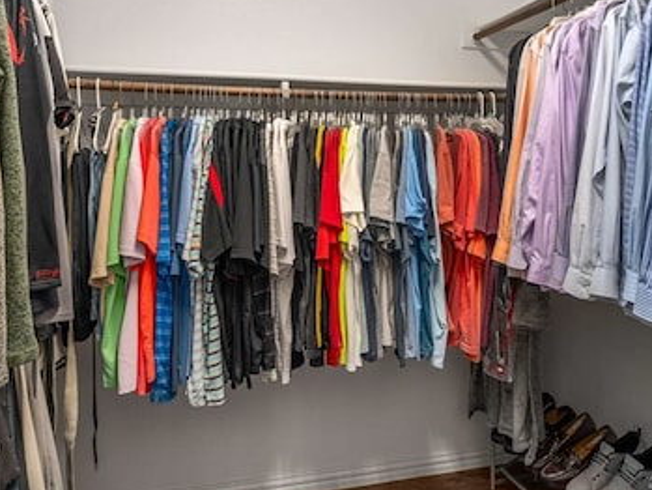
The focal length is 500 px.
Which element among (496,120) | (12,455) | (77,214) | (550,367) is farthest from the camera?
(550,367)

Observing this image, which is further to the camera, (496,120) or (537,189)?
(496,120)

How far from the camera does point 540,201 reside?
1.39 m

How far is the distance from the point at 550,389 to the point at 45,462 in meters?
1.99

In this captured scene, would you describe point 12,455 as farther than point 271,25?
No

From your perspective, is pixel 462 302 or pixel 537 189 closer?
pixel 537 189

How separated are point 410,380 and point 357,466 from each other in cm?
42

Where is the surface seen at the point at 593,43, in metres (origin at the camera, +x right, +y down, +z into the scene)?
(0.73, -0.55, 1.28)

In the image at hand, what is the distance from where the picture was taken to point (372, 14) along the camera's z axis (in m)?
2.04

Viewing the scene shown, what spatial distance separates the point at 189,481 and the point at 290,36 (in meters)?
1.85

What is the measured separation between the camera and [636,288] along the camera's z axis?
44.7 inches

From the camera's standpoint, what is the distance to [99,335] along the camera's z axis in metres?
1.66

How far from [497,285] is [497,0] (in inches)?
52.4

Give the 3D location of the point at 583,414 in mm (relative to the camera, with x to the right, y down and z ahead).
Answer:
(1034, 656, 2083)

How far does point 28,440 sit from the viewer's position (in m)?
1.41

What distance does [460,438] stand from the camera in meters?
2.41

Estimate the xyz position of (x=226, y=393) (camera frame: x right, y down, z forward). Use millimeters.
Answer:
(-406, 593, 2176)

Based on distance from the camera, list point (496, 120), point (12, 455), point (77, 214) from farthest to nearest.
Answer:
point (496, 120), point (77, 214), point (12, 455)

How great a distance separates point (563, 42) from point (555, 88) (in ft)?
0.46

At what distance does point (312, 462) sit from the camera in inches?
89.1

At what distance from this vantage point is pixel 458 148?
1771mm

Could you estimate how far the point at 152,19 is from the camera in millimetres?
1866

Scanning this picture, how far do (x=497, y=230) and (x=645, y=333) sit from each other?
688 millimetres
